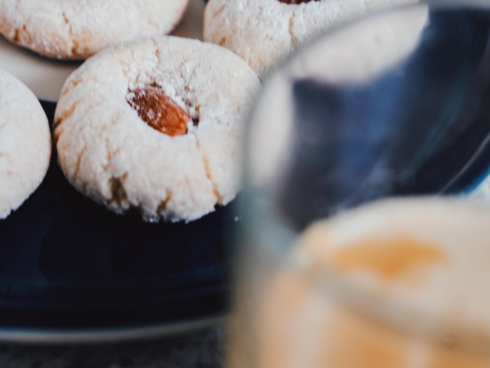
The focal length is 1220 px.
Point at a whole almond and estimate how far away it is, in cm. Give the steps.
Position in the image: (159, 111)
Endpoints: (129, 90), (187, 130)
Size in the image = √((187 − 129)² + (130 − 90)²) = 70 px
Actual size ≈ 1.6 cm
Distance from the camera = focal length × actual size / size in the image = 1220 × 1.6 / 70 = 27.9 cm
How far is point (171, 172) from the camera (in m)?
0.266
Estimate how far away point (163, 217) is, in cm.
26.7
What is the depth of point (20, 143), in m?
0.272
